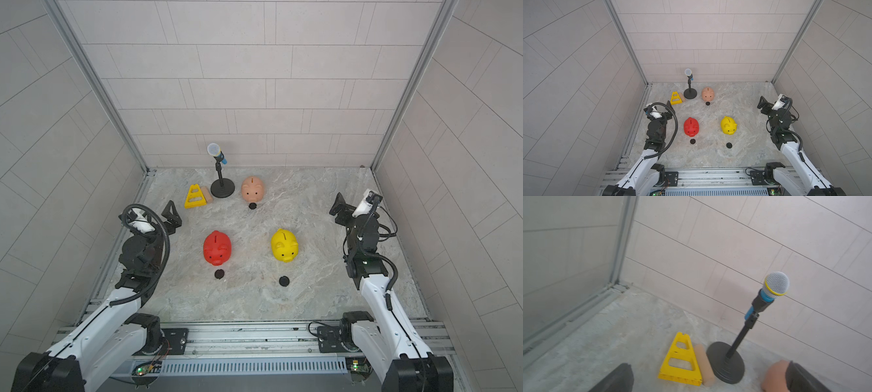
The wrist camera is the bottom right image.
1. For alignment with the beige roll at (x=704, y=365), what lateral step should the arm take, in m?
0.013 metres left
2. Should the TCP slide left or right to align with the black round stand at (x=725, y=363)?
Right
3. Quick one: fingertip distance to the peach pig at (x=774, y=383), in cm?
36.0 centimetres
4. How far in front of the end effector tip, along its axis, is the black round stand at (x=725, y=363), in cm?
21.2 centimetres
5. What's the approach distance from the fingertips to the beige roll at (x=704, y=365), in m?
0.188 metres
